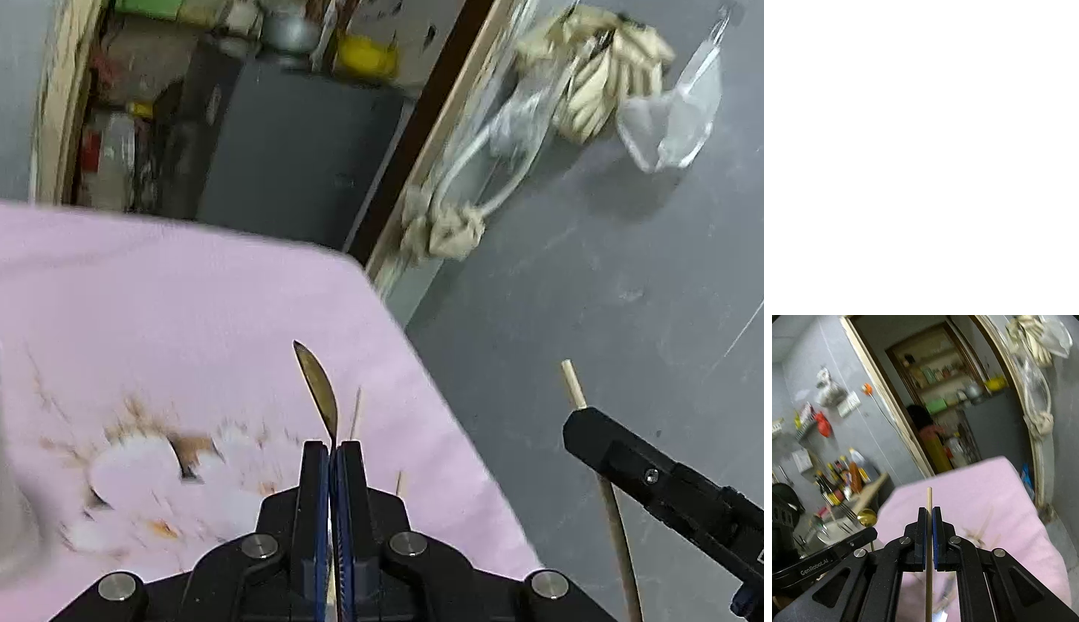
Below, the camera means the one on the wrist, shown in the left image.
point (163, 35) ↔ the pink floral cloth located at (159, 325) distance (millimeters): 1789
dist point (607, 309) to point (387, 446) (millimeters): 558
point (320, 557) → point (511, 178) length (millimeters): 872
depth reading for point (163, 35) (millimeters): 1483
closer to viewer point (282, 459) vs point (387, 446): point (282, 459)
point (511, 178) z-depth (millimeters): 848
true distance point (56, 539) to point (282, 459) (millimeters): 148
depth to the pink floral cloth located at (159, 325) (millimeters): 313
